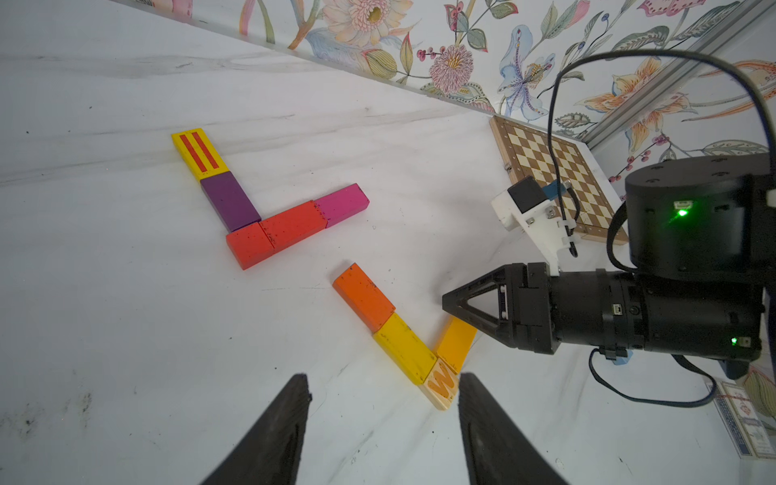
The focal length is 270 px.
Relative to my fingertips, how far to the side is the purple block seen at column 230, row 201 in centimeters?
Answer: left 14.5
What depth would a depth sensor at the camera report for the small red block seen at column 249, row 243 in centimeters? Number only.
Answer: 24.3
Verify: TCP axis passes within 5 centimetres of the small red block seen at column 249, row 243. (Y/N)
Answer: N
how far sideways is the magenta block seen at column 343, row 203 from the tool tip
[centimeters]
Answer: left 4.5
tcp to the purple block seen at column 230, row 201 along the approach axis, how far
[centimeters] Number only.
Answer: 18.0
How far ahead of the fingertips is the magenta block seen at column 343, row 203, measured along the gripper's pointing direction in centimeters? Number only.
Answer: 22.3
